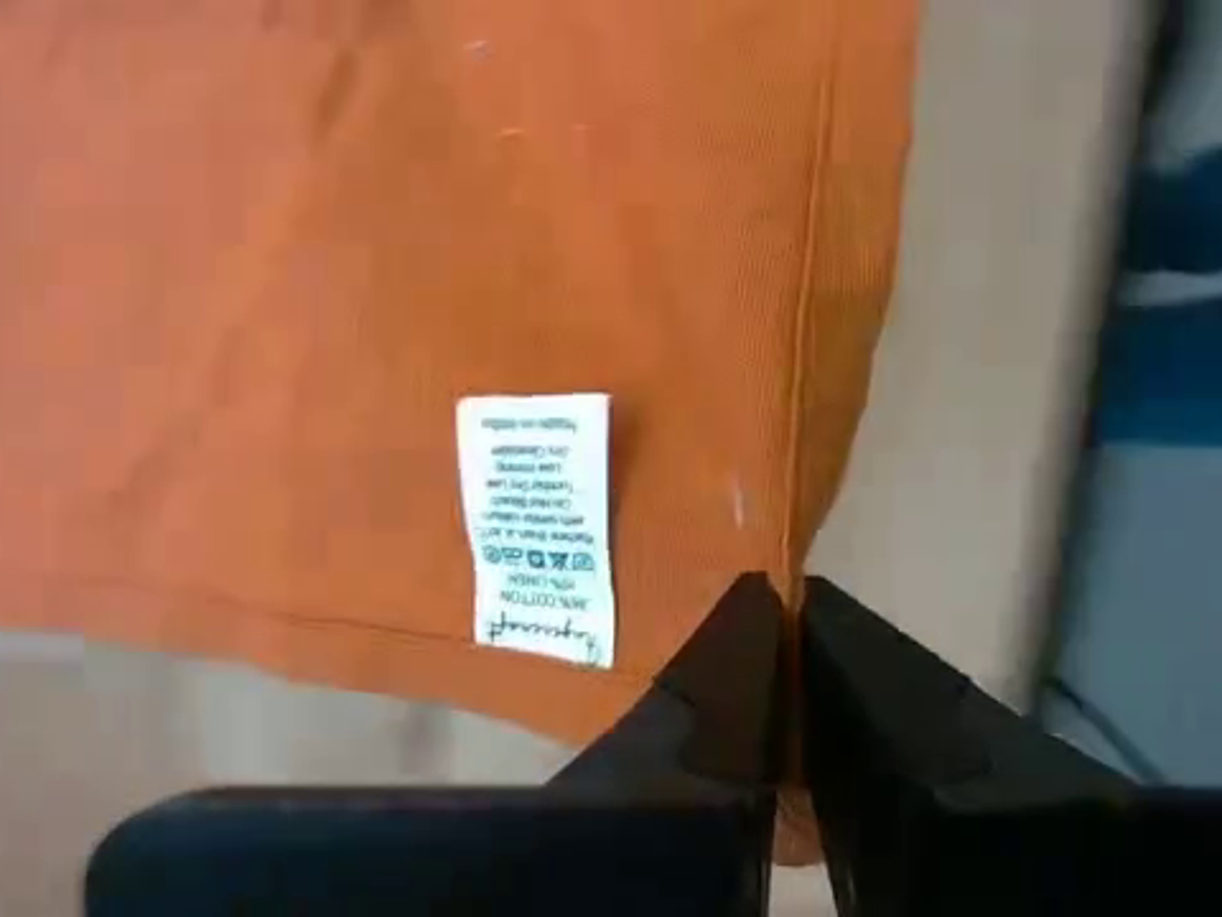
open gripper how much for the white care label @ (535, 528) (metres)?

Around 0.038 m, I'd say.

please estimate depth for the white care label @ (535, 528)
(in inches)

8.7 in from the camera.

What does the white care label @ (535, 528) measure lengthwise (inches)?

Around 2.8 in, longest side.

